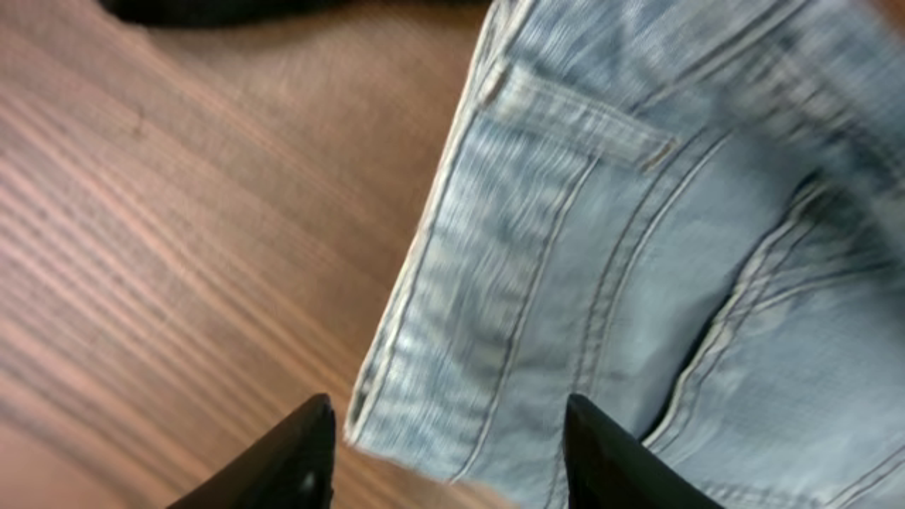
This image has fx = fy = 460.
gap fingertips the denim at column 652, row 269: 4.8 inches
